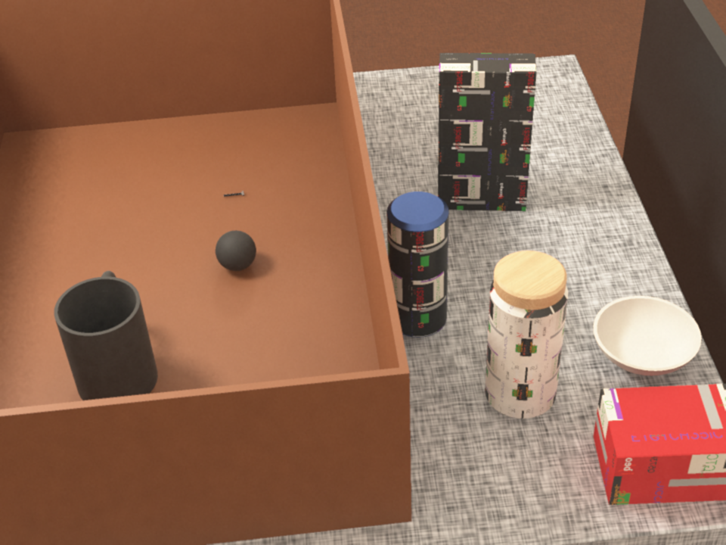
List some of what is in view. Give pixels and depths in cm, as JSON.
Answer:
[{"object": "ball", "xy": [235, 250], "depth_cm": 105.7}, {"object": "bowl", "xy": [646, 334], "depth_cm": 99.7}]

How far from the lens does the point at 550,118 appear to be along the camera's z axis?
1.26m

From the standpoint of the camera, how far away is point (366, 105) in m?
1.30

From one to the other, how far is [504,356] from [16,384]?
17.11 inches

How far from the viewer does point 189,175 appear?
1204 millimetres

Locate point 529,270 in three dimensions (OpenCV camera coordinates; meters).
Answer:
(0.130, -0.001, 0.860)

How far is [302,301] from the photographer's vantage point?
3.438 ft

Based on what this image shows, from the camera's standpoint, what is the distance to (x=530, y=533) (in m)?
0.85

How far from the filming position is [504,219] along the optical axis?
1.13 metres

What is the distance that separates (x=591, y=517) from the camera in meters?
0.86

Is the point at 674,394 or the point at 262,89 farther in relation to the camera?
the point at 262,89

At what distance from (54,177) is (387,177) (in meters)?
0.36

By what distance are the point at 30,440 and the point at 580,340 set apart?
19.45 inches

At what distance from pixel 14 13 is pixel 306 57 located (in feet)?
1.05

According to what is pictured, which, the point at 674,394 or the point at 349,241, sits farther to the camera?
the point at 349,241

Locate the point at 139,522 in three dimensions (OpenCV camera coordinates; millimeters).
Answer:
(-167, 187, 826)

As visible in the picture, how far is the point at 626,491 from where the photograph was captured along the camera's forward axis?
0.85 m

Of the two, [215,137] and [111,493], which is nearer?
[111,493]
